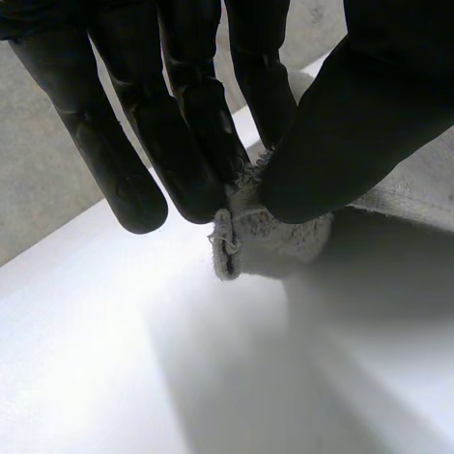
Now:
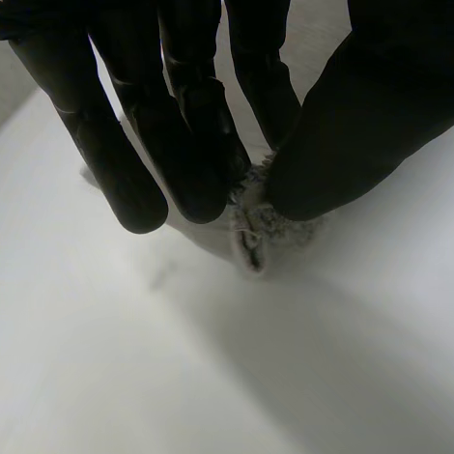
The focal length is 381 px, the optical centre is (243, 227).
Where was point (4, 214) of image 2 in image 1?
[69, 291]
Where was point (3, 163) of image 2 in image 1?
[93, 231]
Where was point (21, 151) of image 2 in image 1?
[115, 223]
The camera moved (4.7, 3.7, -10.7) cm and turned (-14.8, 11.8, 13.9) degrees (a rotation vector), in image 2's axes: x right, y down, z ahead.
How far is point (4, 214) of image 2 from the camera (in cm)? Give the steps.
Same point in image 1: (69, 291)
Lens distortion: small
Without the rotation = (69, 291) rotated by (14.8, -11.8, -13.9) degrees = (-19, 248)
Parallax in y = 248 − 214 = 34 px
Pixels from centre = 248 − 227 = 21 px
Depth = (focal length × move down − pixels from centre × move ahead) / parallax = (381 × 3.7 − 21 × (-10.7)) / 34 = (1409.7 − (-224.7)) / 34 = 1634.4 / 34 = 48.1 cm
